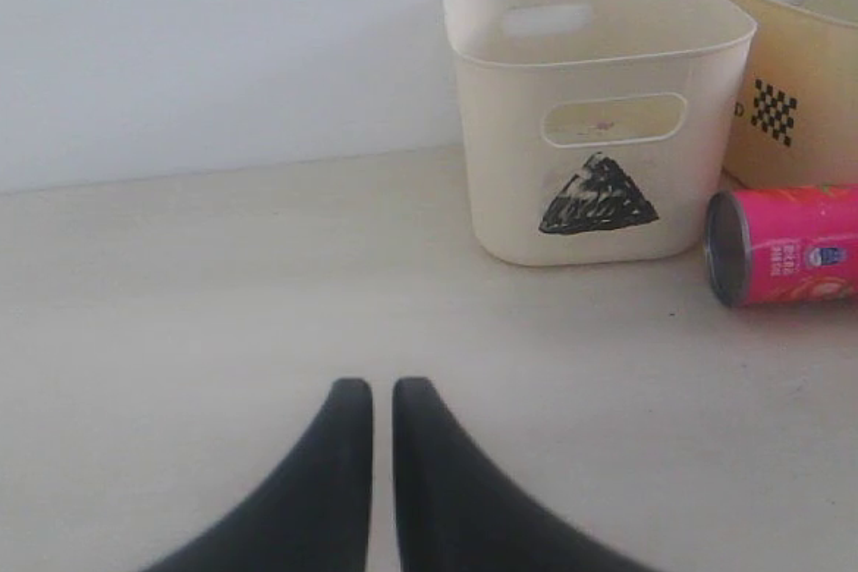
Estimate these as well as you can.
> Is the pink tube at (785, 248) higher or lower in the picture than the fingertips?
Higher.
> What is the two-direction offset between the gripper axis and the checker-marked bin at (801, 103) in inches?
9.7 in right and 0.3 in up.
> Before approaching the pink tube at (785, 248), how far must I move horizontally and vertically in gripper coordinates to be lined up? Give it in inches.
7.8 in right and 1.9 in down.
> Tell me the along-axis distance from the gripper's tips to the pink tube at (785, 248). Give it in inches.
9.6 in.
